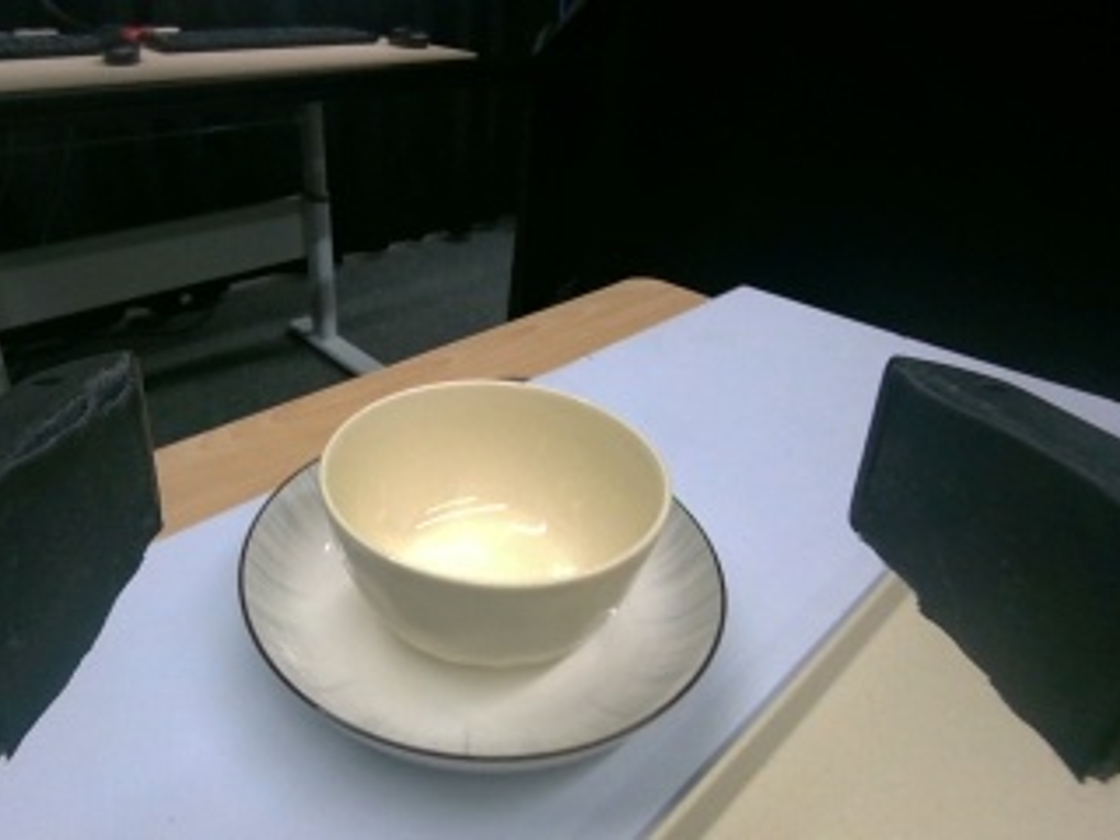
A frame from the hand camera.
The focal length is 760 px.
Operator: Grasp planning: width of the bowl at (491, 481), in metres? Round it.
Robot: It measures about 0.12 metres.
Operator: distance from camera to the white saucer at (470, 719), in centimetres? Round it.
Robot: Approximately 26 centimetres.
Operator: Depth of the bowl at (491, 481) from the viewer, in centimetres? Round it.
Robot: Close to 33 centimetres.
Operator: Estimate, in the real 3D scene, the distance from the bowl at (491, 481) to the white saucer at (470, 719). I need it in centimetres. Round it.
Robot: Approximately 10 centimetres.
